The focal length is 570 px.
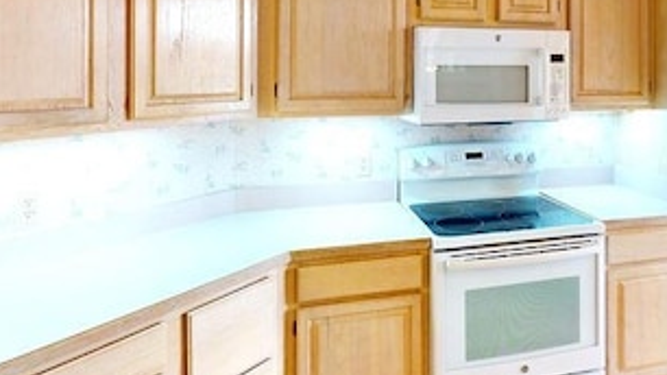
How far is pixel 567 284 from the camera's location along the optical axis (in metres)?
2.36

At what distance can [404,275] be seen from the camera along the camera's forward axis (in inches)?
90.1

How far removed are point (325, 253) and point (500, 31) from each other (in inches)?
48.6

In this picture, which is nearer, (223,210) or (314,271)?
(314,271)

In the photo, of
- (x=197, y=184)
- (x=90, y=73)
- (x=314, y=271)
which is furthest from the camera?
(x=197, y=184)

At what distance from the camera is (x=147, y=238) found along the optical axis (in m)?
2.39

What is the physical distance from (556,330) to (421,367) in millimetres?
602

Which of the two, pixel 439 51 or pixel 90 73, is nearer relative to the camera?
pixel 90 73

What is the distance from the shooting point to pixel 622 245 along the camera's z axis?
8.05 feet

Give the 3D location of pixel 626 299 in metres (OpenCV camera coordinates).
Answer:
(1.35, 0.52, 2.49)

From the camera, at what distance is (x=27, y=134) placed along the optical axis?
1.68 metres

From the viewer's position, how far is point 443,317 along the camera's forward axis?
2.29 meters

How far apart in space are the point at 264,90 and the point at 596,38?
1604 millimetres

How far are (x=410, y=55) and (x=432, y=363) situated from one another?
4.28 feet

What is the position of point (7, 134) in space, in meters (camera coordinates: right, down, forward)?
(-0.82, -0.15, 1.64)

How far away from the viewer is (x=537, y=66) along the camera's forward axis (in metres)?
2.47

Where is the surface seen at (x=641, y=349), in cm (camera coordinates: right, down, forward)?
(144, 76, 253)

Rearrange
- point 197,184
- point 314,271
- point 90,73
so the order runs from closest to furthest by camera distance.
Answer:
1. point 90,73
2. point 314,271
3. point 197,184

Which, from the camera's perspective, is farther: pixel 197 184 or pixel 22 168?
pixel 197 184

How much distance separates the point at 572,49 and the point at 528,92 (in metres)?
0.35

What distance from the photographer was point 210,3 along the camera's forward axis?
213 cm

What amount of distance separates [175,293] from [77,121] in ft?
1.88

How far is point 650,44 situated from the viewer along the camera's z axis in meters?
2.65
